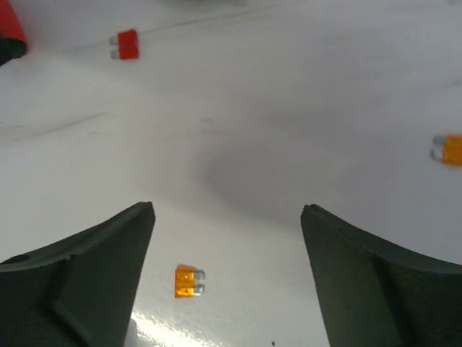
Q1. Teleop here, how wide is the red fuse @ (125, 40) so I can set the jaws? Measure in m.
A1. 0.016

